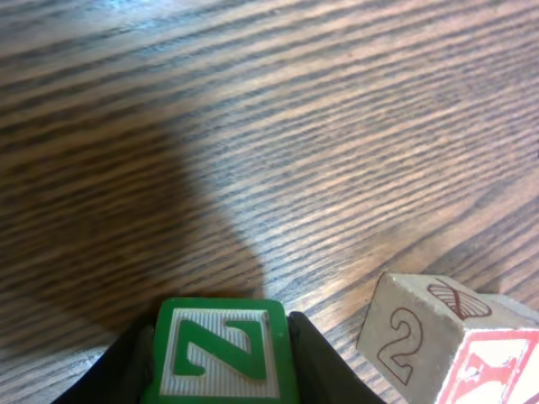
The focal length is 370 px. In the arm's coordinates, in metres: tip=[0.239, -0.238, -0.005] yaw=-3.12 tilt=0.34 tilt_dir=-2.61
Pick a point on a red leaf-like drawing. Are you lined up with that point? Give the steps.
Red leaf-like drawing: pixel (468, 308)
Going straight down, the gripper lands at: (213, 331)
Gap right in the image ≈ 0.073 m
Gap up in the image ≈ 0.000 m
Image right, in the arm's axes = (cos(yaw), sin(yaw)) = (cos(-3.12), sin(-3.12)) = (-1.000, -0.022)
Image up, in the arm's axes = (-sin(yaw), cos(yaw)) = (0.022, -1.000)
Move = gap right × image right + gap up × image up = 0.073 × (-1.000, -0.022) + 0.000 × (0.022, -1.000) = (-0.073, -0.002) m
Target = tip + move = (0.239, -0.238) + (-0.073, -0.002) = (0.166, -0.240) m
Distance to move = √((-0.073)² + (-0.002)²) = 0.073 m
Lined up (within 0.02 m)? 0.073 ≥ 0.02, so no
